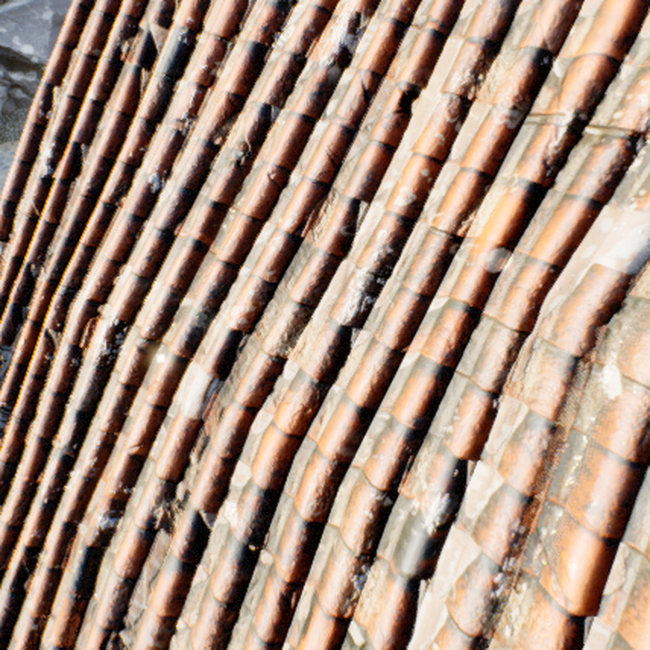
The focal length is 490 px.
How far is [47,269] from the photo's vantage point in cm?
229

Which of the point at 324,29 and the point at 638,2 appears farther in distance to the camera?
the point at 324,29

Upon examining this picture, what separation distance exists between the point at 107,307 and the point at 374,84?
1.51 m

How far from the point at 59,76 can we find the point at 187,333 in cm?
162

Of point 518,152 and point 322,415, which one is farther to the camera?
point 322,415

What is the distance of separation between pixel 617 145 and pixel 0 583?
309 cm

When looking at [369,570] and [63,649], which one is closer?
[369,570]

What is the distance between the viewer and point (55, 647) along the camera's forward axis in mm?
2136

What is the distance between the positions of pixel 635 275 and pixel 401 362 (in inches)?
28.8

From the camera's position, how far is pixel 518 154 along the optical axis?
157cm

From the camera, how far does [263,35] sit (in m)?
1.88

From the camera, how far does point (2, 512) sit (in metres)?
2.37

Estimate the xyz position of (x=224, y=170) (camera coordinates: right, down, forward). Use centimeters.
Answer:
(-42, -64, 191)

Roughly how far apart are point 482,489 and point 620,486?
1.20 feet

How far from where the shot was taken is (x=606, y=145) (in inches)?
56.7

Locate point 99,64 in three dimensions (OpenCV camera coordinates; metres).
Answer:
(-1.15, -1.33, 2.29)

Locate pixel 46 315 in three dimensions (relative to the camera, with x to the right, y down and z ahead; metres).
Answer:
(-1.39, -0.06, 2.34)

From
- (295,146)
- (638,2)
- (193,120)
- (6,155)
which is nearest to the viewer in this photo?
(638,2)

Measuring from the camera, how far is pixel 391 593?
1641 mm

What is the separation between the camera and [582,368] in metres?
1.47

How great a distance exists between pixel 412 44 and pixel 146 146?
1.23 meters

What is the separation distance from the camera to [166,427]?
2.04 metres

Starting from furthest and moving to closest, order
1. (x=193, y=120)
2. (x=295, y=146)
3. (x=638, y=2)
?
(x=193, y=120), (x=295, y=146), (x=638, y=2)
